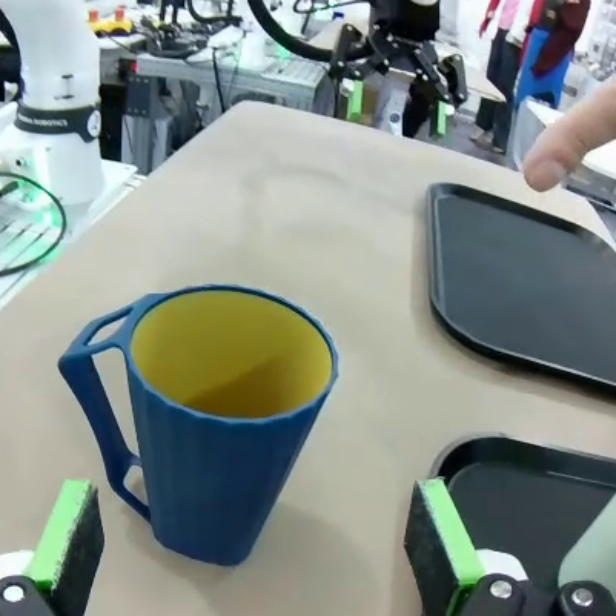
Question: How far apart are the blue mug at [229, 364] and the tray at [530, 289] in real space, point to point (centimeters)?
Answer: Roughly 38.5 cm

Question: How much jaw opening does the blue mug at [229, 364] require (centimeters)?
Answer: Roughly 9.9 cm

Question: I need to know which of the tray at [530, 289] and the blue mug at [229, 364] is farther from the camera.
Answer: The tray

